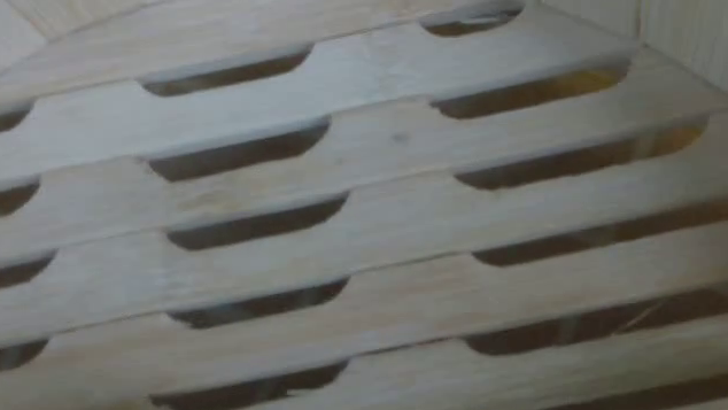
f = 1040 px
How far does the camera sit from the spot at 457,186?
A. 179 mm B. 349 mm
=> A
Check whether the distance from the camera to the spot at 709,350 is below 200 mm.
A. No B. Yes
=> B
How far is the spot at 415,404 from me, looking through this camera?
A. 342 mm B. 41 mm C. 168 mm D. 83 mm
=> C
